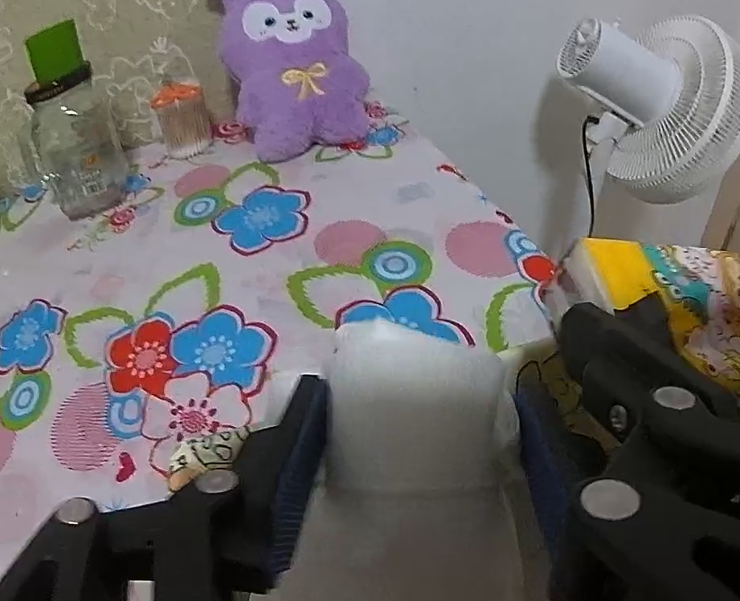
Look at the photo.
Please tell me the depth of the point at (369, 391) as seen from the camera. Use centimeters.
10.3 centimeters
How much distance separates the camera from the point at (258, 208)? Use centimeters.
40.7 centimeters
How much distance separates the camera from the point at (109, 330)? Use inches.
12.5 inches
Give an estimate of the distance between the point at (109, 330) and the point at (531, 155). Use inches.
27.2 inches
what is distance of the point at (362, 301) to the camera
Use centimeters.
31.9 centimeters
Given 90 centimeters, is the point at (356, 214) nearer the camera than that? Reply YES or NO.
YES
